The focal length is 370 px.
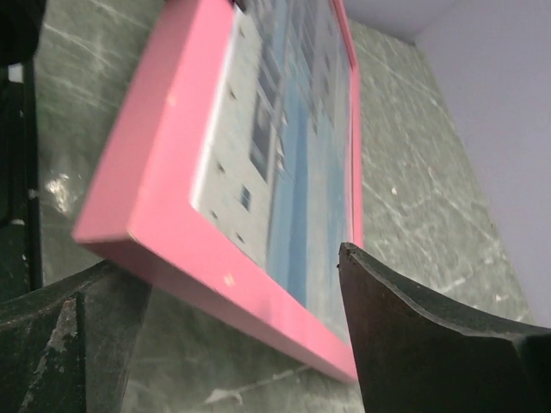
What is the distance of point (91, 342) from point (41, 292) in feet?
0.06

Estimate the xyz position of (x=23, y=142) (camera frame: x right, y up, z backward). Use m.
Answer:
(-0.188, 0.048, -0.267)

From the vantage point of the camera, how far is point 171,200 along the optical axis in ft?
0.36

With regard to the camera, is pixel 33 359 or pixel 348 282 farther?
pixel 348 282

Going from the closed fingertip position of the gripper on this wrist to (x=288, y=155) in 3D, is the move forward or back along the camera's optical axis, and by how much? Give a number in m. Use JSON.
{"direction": "forward", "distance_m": 0.086}

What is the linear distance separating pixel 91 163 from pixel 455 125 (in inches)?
26.86

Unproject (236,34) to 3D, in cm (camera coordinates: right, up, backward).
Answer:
(-1.9, 8.3, -17.9)

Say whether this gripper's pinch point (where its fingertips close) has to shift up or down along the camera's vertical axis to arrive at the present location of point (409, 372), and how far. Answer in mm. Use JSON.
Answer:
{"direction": "down", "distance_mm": 17}

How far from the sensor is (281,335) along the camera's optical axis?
7.49 inches

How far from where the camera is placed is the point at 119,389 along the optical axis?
0.11 m

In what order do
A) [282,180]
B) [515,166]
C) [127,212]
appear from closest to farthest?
[127,212], [282,180], [515,166]

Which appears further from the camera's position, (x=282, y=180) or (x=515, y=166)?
(x=515, y=166)

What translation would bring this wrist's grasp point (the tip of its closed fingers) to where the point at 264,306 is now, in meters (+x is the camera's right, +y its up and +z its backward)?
(0.007, -0.027, -0.018)

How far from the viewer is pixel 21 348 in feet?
0.22

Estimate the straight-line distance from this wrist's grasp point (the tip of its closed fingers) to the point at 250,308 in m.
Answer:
0.02

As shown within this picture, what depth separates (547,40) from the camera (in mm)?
624

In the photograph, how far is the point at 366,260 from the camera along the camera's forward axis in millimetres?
123

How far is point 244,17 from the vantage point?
0.19 meters

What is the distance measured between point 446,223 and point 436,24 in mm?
443

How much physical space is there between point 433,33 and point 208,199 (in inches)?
31.90

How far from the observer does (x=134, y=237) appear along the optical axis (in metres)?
0.09

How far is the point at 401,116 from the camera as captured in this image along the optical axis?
2.057 ft

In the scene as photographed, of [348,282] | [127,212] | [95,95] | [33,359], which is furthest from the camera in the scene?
[95,95]

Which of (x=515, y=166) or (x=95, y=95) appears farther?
(x=515, y=166)

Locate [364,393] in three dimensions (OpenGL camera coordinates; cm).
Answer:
(2.7, -5.7, -11.4)

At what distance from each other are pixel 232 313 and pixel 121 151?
0.263 ft

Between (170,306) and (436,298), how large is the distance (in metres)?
0.24
